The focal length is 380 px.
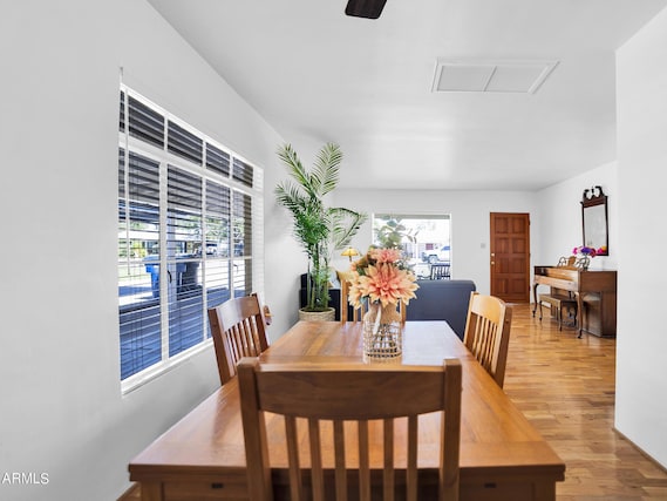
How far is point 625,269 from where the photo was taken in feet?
7.25

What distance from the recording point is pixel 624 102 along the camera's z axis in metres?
2.19

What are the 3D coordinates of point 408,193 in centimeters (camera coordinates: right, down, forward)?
(160, -122, 801)

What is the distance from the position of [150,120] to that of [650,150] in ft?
8.69

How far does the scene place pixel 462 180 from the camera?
6764mm

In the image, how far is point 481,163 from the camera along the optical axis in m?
5.43

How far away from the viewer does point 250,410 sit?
0.63m

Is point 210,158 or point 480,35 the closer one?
point 480,35

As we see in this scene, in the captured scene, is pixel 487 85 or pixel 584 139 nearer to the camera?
pixel 487 85

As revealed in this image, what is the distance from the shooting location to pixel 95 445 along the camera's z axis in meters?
1.54

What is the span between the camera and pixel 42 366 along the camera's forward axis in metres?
1.31

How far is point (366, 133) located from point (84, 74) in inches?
113

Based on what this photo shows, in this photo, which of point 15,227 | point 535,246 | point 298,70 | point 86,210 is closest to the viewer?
point 15,227

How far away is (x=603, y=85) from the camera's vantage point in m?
2.77

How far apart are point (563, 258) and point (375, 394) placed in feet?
22.3

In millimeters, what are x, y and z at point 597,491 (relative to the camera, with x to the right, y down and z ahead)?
(1222, 1112, 1728)

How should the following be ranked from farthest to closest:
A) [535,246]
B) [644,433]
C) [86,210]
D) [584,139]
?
[535,246]
[584,139]
[644,433]
[86,210]

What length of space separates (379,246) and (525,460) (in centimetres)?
79

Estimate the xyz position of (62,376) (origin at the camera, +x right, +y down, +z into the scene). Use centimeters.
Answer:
(-98, 45, 139)

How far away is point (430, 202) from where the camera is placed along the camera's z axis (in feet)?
26.2

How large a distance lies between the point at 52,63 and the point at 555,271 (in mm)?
6097

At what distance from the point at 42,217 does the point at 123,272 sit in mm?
561

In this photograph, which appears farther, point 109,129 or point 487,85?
point 487,85
